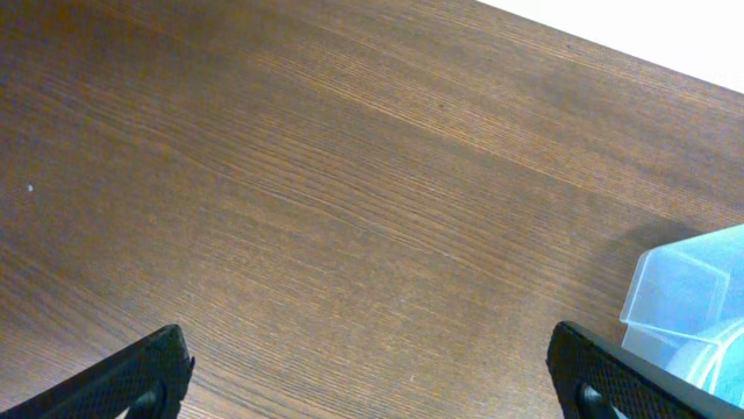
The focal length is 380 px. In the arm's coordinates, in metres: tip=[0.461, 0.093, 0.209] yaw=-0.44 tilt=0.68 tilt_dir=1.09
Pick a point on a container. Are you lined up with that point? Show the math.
Container: pixel (682, 309)
Where the gripper would land, going straight down: (365, 312)
Gap right in the image ≈ 0.259 m
Gap up in the image ≈ 0.004 m
Image right, in the arm's axes = (cos(yaw), sin(yaw)) = (cos(-0.44), sin(-0.44)) = (0.905, -0.426)
Image up, in the arm's axes = (-sin(yaw), cos(yaw)) = (0.426, 0.905)
Move = gap right · image right + gap up · image up = 0.259 · (0.905, -0.426) + 0.004 · (0.426, 0.905) = (0.236, -0.107) m
Goal = tip + move = (0.461, 0.093) + (0.236, -0.107) = (0.697, -0.014) m
Length of the move = √(0.236² + (-0.107)²) = 0.259 m
Lined up (within 0.02 m)? 0.259 ≥ 0.02, so no
